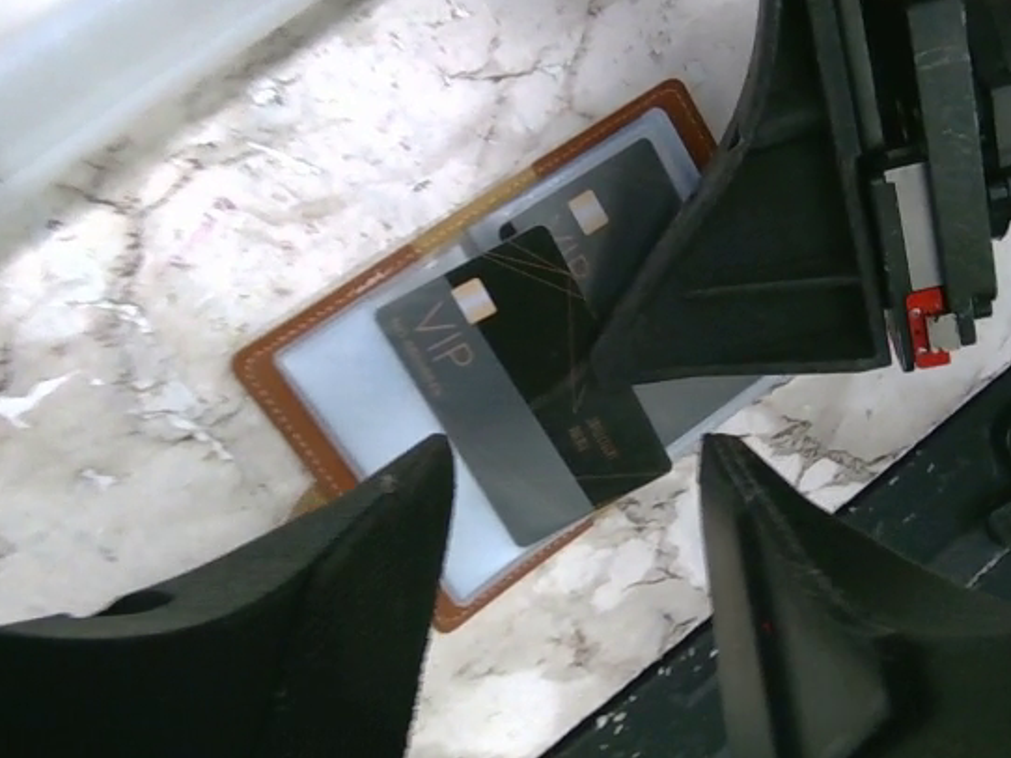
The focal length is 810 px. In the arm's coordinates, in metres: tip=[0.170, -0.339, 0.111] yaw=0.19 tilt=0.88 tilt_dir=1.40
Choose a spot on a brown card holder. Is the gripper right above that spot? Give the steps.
Brown card holder: at (260, 376)
Where the gripper would land: (461, 393)
Gap right in the picture ≈ -0.053 m
Gap up in the picture ≈ 0.006 m
Picture right, in the arm's axes = (cos(yaw), sin(yaw)) = (cos(0.19), sin(0.19)) = (0.982, 0.189)
Picture up, in the arm's axes = (-sin(yaw), cos(yaw)) = (-0.189, 0.982)
Move = gap right × picture right + gap up × picture up = -0.053 × (0.982, 0.189) + 0.006 × (-0.189, 0.982) = (-0.053, -0.004) m
New position = tip + move = (0.170, -0.339) + (-0.053, -0.004) = (0.117, -0.343) m
Length of the move = √((-0.053)² + (-0.004)²) = 0.053 m
Lined up (within 0.02 m)? 0.053 ≥ 0.02, so no
